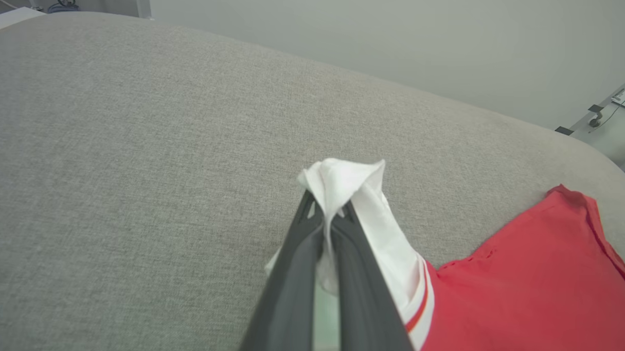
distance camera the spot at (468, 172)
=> 10.8 inches
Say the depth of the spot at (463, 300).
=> 6.8 inches
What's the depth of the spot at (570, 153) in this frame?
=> 16.3 inches
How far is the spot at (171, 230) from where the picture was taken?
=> 6.3 inches
